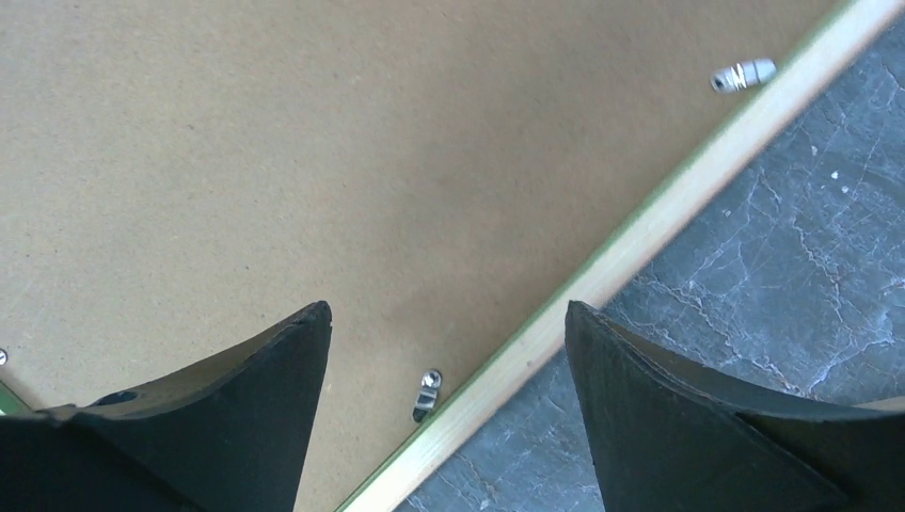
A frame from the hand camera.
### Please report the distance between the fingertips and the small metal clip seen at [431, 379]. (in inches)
Approximately 2.4 in.

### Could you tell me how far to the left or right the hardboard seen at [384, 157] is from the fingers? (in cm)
Left: 2.6 cm.

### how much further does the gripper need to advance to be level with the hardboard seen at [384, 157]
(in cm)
Approximately 7.3 cm.

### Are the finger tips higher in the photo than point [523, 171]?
No.

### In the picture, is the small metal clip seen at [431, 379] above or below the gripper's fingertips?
Below.

